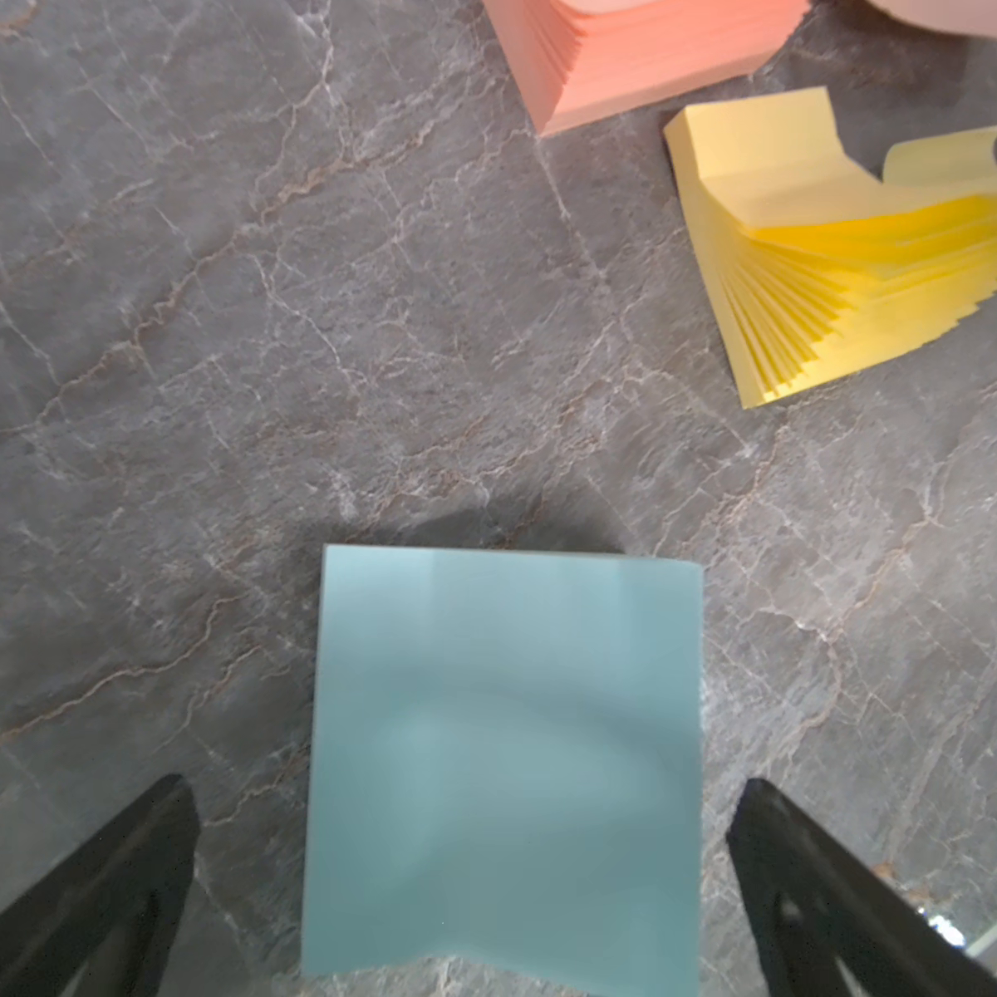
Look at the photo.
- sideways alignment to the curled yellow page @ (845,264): 0.09 m to the right.
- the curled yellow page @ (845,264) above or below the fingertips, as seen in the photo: Above.
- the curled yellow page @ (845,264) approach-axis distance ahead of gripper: 0.07 m.
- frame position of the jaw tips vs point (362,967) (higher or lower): Higher.
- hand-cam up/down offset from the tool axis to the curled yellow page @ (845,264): 0.07 m up.
